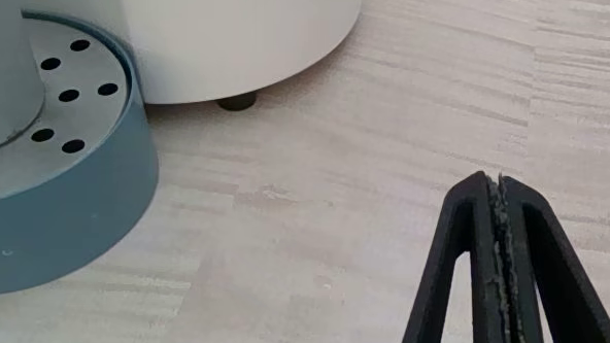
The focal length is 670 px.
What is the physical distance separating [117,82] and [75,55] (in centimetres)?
2.8

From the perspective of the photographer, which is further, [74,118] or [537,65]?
[537,65]

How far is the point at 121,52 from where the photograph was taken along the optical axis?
0.308m

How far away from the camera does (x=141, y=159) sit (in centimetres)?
29.9

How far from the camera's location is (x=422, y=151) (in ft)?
1.068

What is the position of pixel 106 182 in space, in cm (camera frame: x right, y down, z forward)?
(-7.6, 0.5, 27.8)

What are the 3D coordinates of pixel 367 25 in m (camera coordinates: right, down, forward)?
(0.039, -0.087, 0.403)

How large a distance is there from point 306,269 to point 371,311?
34mm

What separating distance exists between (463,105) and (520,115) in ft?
0.103

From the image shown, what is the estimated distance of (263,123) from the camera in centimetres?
34.6

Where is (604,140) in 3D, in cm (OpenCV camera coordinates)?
(15.6, -1.7, 32.6)

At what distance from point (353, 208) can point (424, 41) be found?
0.137 meters

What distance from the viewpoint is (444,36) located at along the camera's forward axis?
1.293ft

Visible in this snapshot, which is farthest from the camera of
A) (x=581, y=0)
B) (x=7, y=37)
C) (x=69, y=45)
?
(x=581, y=0)

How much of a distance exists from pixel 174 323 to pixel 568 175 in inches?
7.61

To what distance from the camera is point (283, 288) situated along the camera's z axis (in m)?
0.274

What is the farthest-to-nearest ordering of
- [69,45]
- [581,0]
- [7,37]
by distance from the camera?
[581,0], [69,45], [7,37]

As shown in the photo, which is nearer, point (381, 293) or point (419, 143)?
point (381, 293)

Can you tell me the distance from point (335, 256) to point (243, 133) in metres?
0.090

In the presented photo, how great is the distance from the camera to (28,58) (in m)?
0.273

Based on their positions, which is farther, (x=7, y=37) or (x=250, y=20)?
(x=250, y=20)

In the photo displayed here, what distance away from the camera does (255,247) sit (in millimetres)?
290

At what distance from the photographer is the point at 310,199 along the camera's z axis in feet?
1.009
